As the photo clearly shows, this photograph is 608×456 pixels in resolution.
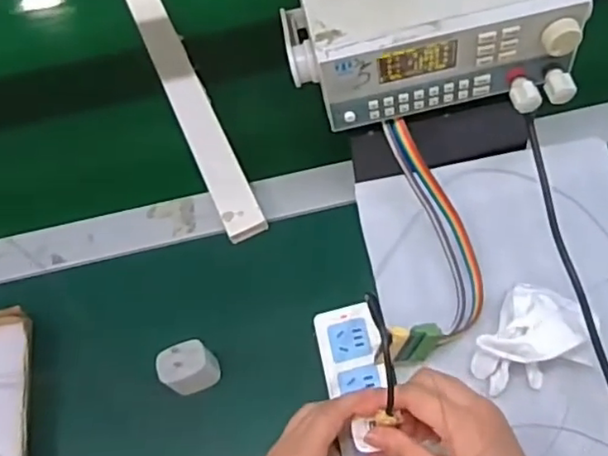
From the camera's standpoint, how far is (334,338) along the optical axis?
1.740 feet

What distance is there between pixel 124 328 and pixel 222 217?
0.14 metres

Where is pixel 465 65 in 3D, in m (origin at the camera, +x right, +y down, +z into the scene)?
(0.130, -0.131, 0.477)

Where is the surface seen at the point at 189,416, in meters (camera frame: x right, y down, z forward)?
(-0.103, 0.174, 0.593)

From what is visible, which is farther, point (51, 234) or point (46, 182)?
point (46, 182)

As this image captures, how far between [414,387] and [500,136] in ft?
0.97

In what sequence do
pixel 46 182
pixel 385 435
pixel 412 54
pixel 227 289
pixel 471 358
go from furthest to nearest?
pixel 46 182, pixel 227 289, pixel 471 358, pixel 412 54, pixel 385 435

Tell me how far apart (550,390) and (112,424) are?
0.38 metres

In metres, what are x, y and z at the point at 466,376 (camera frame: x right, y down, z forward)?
(0.140, 0.128, 0.523)

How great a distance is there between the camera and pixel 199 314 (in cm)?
61.0

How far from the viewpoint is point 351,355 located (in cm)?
52.1

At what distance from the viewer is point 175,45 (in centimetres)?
74.0

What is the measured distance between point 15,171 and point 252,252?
0.29 meters

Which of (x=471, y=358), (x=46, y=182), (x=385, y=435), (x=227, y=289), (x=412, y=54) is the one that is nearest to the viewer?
(x=385, y=435)

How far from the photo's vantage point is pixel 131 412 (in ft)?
1.90

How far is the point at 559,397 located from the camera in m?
0.49

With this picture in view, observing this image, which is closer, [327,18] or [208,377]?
[327,18]

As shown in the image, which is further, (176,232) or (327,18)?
(176,232)

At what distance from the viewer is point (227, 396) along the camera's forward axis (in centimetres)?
60.1

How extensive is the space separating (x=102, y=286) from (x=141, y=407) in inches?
4.54

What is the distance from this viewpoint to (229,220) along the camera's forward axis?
2.019ft

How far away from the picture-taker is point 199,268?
0.61m

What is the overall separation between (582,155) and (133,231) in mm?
466
